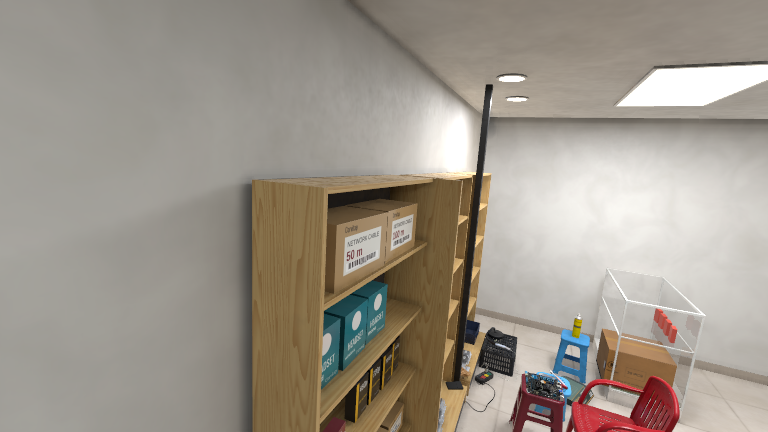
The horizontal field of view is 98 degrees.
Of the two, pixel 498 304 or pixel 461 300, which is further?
pixel 498 304

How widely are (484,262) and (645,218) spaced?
1.740 meters

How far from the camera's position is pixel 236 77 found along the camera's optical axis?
2.843ft

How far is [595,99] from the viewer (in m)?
2.694

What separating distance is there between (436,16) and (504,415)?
2.801 metres

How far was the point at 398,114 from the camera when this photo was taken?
180.0 cm

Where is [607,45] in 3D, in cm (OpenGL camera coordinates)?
(101.9, 77.7, -153.7)

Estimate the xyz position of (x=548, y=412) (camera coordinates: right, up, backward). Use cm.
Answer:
(132.5, -158.3, -271.5)

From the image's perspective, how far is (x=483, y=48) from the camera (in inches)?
66.22

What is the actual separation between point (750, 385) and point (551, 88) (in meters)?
3.552

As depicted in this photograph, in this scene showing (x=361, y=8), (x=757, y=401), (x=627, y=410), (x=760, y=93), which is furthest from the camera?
(x=757, y=401)

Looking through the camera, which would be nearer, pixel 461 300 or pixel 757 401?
pixel 461 300

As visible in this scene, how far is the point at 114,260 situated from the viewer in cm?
66.8

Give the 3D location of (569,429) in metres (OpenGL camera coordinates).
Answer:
(1.345, -1.548, -2.443)

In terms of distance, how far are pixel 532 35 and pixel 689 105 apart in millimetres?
2058

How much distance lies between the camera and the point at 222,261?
0.901 meters

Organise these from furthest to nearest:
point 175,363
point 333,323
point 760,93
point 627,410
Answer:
point 627,410, point 760,93, point 333,323, point 175,363

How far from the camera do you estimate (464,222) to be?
8.419 ft

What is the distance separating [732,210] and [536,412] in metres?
2.766

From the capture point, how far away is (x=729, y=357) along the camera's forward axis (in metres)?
3.368

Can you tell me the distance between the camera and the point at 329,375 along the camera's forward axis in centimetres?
109.3

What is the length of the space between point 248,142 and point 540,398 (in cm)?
235.0

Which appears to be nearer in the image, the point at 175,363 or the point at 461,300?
the point at 175,363
